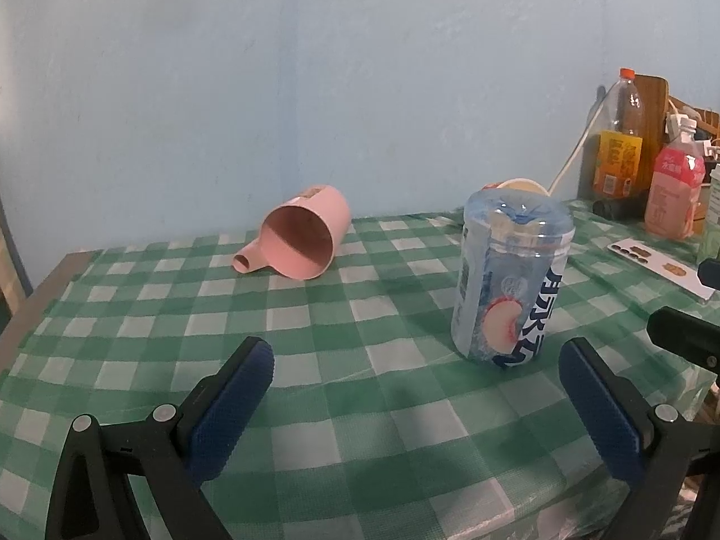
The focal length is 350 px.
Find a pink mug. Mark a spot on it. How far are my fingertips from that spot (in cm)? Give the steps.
Where the fingertips would meet: pixel (411, 328), depth: about 13.1 cm
Pink mug: pixel (302, 233), depth: about 36.0 cm
Ahead = object depth - fingertip depth = 36.0 - 13.1 = 22.9 cm
Right of the fingertips: about -11.7 cm
Down from the fingertips: about -4.0 cm
Distance = sqrt(ahead^2 + right^2 + down^2) = sqrt(22.9^2 + (-11.7)^2 + (-4.0)^2) = 26.0 cm
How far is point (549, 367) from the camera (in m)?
0.219
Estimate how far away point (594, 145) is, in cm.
59.5
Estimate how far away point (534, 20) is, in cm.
45.5
